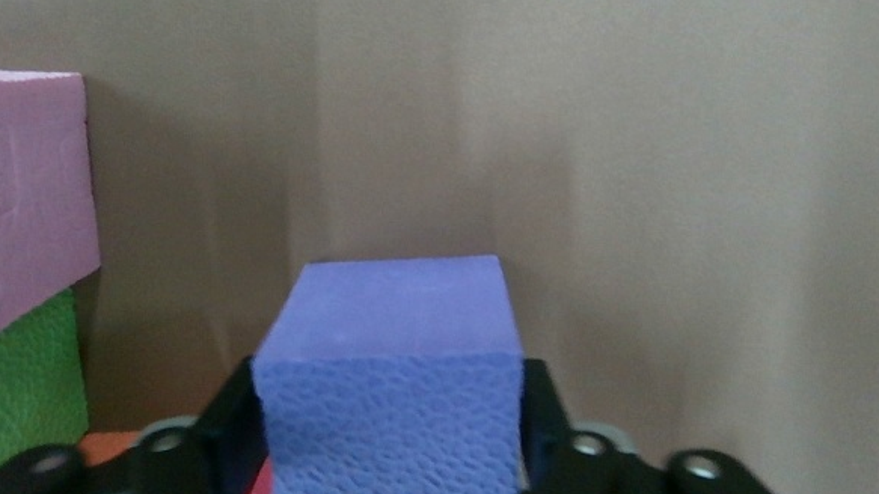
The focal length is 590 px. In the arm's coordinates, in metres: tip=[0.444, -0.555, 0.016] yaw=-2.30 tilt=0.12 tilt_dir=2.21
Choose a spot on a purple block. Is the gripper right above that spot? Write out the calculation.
Purple block: at (389, 411)
Where the gripper would land: (393, 404)
Offset right in the picture ~ 0.003 m
Offset up in the picture ~ 0.020 m
Picture right, in the arm's axes = (cos(yaw), sin(yaw)) = (cos(-2.30), sin(-2.30)) = (-0.666, -0.746)
Picture up, in the arm's axes = (-sin(yaw), cos(yaw)) = (0.746, -0.666)
Move = offset right * picture right + offset up * picture up = 0.003 * (-0.666, -0.746) + 0.020 * (0.746, -0.666) = (0.013, -0.016) m
Goal = tip + move = (0.444, -0.555) + (0.013, -0.016) = (0.457, -0.571) m
Distance to move = sqrt(0.013**2 + (-0.016)**2) = 0.021 m
Lined up (within 0.02 m)? 0.021 >= 0.02, so no
